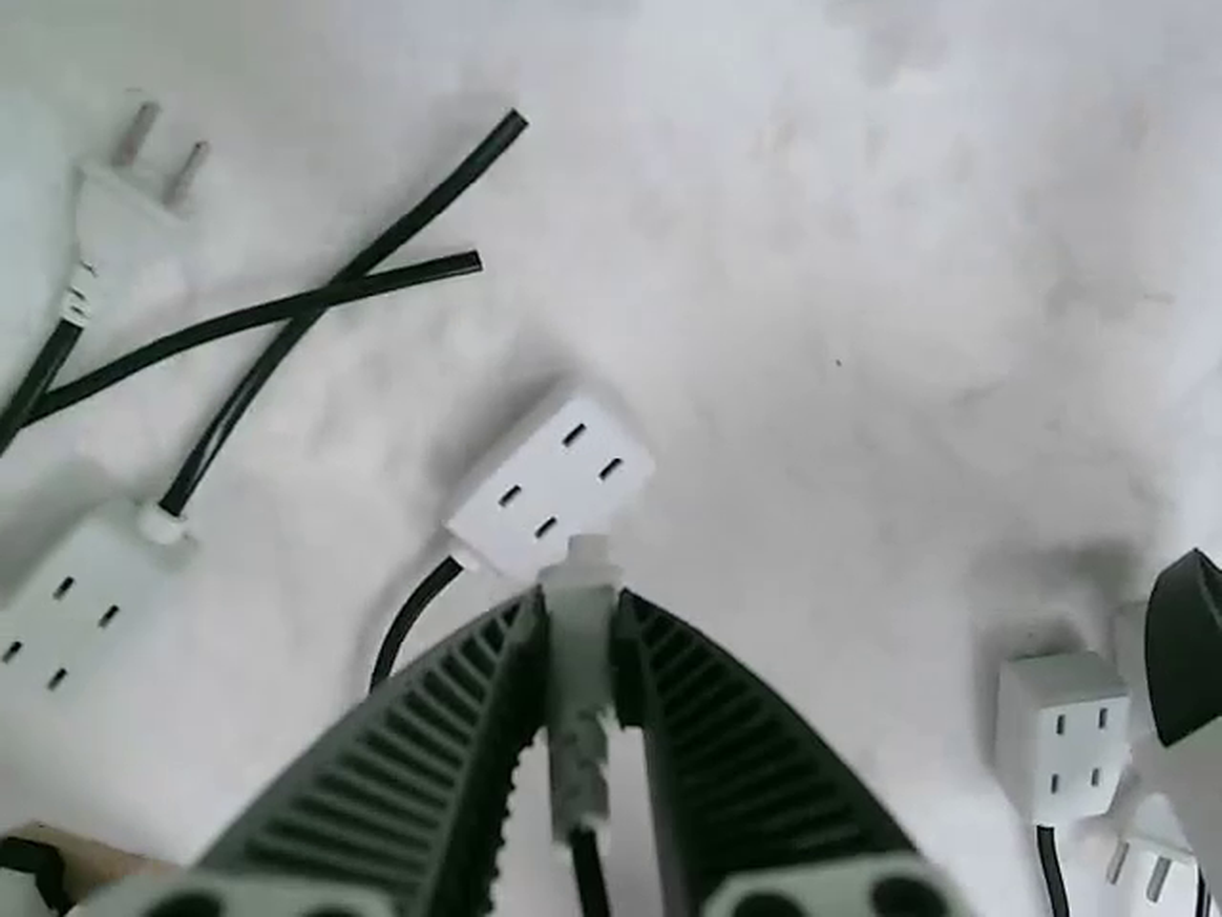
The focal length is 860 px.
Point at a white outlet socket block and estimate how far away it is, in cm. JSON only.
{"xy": [554, 482], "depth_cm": 20.8}
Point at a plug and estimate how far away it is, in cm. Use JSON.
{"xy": [90, 591], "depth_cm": 21.3}
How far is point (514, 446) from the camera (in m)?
0.210
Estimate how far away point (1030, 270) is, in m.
0.221
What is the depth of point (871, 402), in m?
0.229
